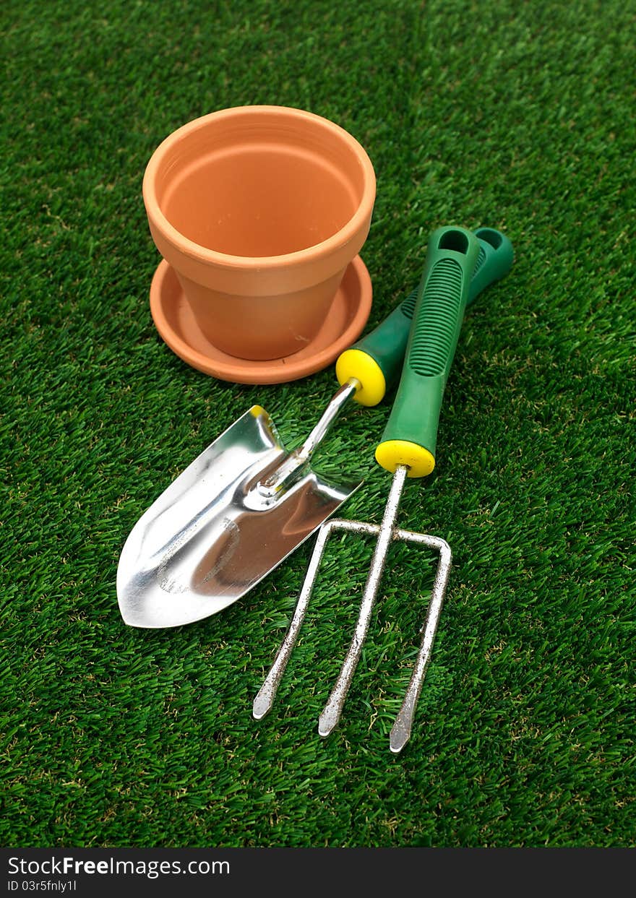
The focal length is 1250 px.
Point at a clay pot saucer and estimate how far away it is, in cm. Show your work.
Position in the image: (270, 369)
Edges: (159, 333), (364, 326)
Span in pixels = √((364 - 159)² + (333 - 326)²) = 205 px
True span ≈ 10.1 cm
Distance = focal length × true span / span in pixels = 1250 × 10.1 / 205 = 61.6 cm
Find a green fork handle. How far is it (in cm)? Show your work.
Position in the image: (429, 353)
Edges: (407, 475), (458, 227)
Span in pixels = √((458 - 407)² + (475 - 227)²) = 253 px
True span ≈ 11.3 cm
Distance = focal length × true span / span in pixels = 1250 × 11.3 / 253 = 55.8 cm
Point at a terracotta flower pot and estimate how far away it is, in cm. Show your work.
Position in the image: (259, 222)
Edges: (259, 357), (261, 106)
Span in pixels = √((261 - 259)² + (357 - 106)²) = 251 px
True span ≈ 11.7 cm
Distance = focal length × true span / span in pixels = 1250 × 11.7 / 251 = 58.3 cm
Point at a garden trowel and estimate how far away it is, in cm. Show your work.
Position in the image: (257, 487)
Edges: (128, 621), (505, 239)
Span in pixels = √((505 - 128)² + (621 - 239)²) = 537 px
True span ≈ 24.4 cm
Distance = focal length × true span / span in pixels = 1250 × 24.4 / 537 = 56.8 cm
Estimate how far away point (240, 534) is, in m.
0.560
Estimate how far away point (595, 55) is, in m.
0.738
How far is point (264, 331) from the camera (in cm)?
58.0
